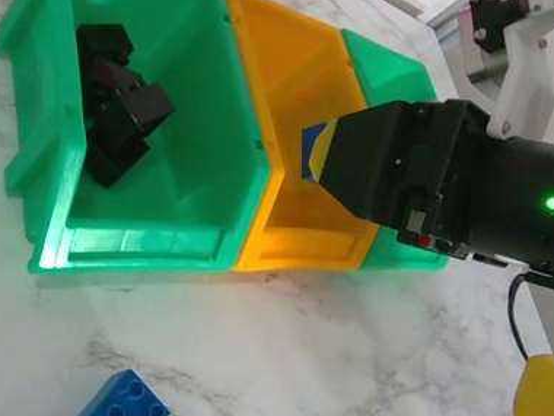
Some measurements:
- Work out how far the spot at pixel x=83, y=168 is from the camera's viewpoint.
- 12.6 inches
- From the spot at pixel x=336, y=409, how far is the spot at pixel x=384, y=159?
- 7.7 inches
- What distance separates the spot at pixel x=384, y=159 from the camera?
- 10.9 inches
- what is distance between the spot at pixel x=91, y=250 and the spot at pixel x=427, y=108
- 6.8 inches
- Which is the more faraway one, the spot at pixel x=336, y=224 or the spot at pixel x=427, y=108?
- the spot at pixel x=336, y=224
